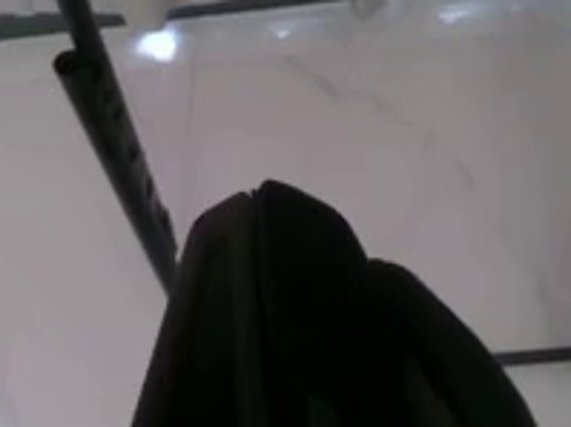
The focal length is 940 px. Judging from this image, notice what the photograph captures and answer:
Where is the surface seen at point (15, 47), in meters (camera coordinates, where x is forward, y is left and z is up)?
(1.707, 0.504, 0.310)

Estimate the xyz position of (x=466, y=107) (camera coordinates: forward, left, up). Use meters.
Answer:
(1.527, -0.282, 0.166)

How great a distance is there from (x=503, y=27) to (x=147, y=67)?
60.8 cm

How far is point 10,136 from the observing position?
160.0 centimetres

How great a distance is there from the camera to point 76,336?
1.368 meters

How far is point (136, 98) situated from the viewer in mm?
1605

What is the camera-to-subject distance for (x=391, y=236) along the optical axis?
4.619 feet

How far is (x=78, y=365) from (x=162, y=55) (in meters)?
0.604

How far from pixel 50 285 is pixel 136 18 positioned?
20.75 inches

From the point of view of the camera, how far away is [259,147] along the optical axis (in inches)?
60.08

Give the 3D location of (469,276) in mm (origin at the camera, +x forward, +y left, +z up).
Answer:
(1357, -257, -92)

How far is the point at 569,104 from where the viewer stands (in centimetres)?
150.7

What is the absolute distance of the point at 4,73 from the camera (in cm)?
168.0

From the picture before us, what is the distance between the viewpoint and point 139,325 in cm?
136.3

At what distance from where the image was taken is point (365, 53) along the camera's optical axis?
1.612 metres
